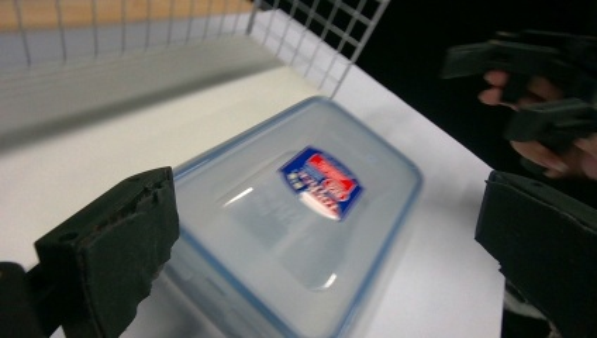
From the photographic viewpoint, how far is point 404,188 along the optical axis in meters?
0.238

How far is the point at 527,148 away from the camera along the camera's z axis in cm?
27.0

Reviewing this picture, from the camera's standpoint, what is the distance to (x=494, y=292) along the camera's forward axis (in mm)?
300

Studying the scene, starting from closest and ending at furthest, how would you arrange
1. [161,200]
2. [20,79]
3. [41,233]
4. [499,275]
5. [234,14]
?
[161,200] → [41,233] → [20,79] → [499,275] → [234,14]

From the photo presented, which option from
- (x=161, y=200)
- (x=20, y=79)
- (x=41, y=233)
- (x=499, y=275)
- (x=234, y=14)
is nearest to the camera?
(x=161, y=200)

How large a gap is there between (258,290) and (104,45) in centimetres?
28.5

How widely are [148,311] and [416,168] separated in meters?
0.224

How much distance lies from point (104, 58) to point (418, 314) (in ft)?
1.169

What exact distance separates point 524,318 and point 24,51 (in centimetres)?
49.9

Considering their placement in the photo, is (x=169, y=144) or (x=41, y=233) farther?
(x=169, y=144)

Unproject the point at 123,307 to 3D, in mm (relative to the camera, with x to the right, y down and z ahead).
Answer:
(-38, 30, 66)

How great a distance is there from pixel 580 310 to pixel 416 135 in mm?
416

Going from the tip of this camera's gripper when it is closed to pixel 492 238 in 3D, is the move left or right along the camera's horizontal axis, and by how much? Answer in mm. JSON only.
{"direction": "right", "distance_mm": 44}

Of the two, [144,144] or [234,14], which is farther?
[234,14]

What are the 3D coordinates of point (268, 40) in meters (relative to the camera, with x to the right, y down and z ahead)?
(-0.045, -0.189, 0.447)

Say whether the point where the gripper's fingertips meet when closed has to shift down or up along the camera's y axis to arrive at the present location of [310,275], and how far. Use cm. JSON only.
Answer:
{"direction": "down", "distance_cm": 4.7}

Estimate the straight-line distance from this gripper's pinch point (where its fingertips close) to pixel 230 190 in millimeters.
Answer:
74

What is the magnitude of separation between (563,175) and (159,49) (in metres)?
0.411

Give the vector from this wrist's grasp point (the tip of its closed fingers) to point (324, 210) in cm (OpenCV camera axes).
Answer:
(0.6, 1.8, 7.4)

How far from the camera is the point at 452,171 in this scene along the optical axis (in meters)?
0.426

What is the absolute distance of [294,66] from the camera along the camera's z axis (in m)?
0.433

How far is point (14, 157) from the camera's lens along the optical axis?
0.626 ft

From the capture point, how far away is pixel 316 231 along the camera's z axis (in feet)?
0.574

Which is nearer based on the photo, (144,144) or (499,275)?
(144,144)

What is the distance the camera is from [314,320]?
14.4 centimetres

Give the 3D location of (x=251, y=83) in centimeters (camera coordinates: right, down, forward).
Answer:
(-5.4, -9.7, 34.6)

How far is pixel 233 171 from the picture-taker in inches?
7.10
